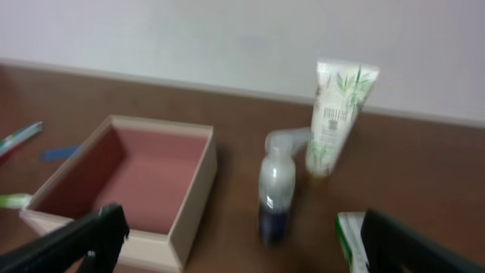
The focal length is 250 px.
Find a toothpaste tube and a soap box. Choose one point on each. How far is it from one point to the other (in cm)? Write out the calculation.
Toothpaste tube: at (347, 79), depth ≈ 31.4 cm
Soap box: at (142, 166), depth ≈ 45.4 cm
Gap in the image plane ≈ 34.4 cm
Depth gap = 45.4 - 31.4 = 14.0 cm
Distance = sqrt(gap in the image plane^2 + depth gap^2) = sqrt(34.4^2 + 14.0^2) = 37.1 cm
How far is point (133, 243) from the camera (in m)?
0.275
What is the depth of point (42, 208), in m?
0.310
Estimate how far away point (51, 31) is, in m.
0.700
